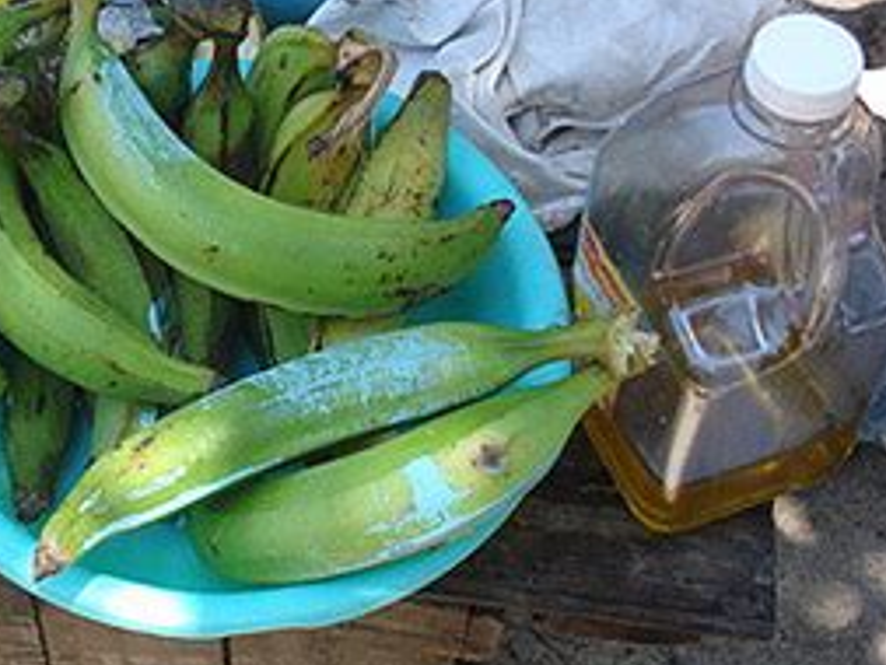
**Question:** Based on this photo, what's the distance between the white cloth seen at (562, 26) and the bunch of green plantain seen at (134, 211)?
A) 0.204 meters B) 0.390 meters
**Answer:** B)

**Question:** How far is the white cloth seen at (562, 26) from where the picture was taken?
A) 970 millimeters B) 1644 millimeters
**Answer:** B)

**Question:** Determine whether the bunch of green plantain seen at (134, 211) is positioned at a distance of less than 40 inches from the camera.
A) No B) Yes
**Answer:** A)

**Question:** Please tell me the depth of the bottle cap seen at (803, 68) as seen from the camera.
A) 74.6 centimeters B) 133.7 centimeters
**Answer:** B)

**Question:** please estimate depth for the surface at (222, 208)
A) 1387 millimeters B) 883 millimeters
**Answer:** A)

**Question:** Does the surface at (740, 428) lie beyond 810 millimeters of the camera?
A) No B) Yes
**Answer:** B)

